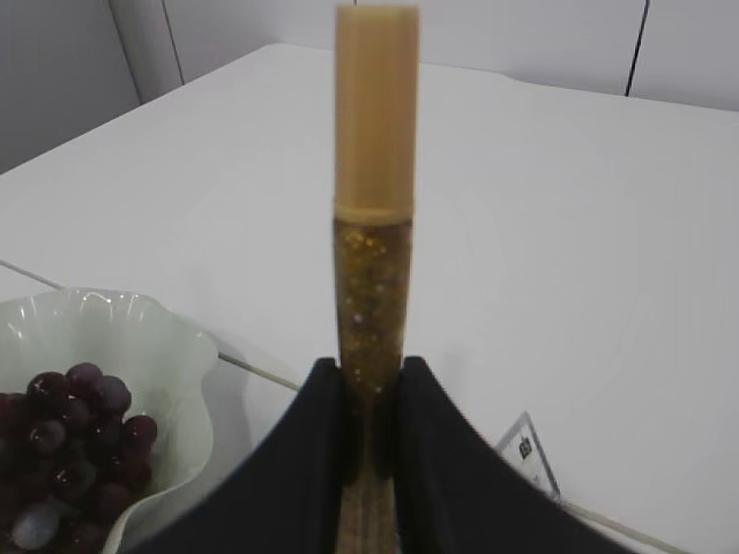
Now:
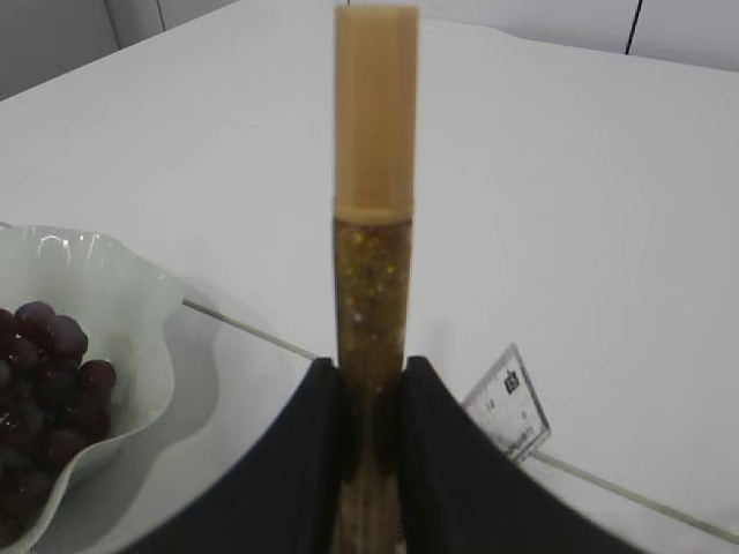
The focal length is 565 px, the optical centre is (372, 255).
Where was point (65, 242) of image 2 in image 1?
[108, 301]
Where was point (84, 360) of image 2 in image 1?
[128, 416]
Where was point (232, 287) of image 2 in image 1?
[260, 339]
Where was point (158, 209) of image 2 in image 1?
[187, 264]
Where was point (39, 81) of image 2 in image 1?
[66, 137]
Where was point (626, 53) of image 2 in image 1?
[626, 95]
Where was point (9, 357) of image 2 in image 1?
[63, 417]
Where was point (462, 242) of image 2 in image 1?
[476, 288]
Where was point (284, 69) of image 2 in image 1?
[300, 123]
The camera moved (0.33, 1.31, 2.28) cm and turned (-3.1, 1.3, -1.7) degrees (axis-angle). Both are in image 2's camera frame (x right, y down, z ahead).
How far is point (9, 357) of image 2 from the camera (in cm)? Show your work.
Same point in image 1: (63, 417)
Lens distortion: small
Corrected for the turn = (63, 417) rotated by (3.1, -1.3, 1.7) degrees = (46, 377)
Shift in x = 46 − 9 = 37 px
Pixels from centre = 46 − 372 = -326 px
Depth = (focal length × move right − pixels from centre × move ahead) ÷ shift = (565 × 0.33 − (-326) × 2.28) ÷ 37 = (186.45 − (-743.28)) ÷ 37 = 929.73 ÷ 37 = 25.1 cm
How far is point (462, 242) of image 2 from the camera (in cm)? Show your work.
Same point in image 1: (476, 288)
Lens distortion: small
Corrected for the turn = (476, 288) rotated by (3.1, -1.3, 1.7) degrees = (462, 260)
Shift in y = 260 − 242 = 18 px
Pixels from centre = 260 − 255 = 5 px
Depth = (focal length × move down − pixels from centre × move ahead) ÷ shift = (565 × 1.31 − 5 × 2.28) ÷ 18 = (740.15 − 11.4) ÷ 18 = 728.75 ÷ 18 = 40.5 cm
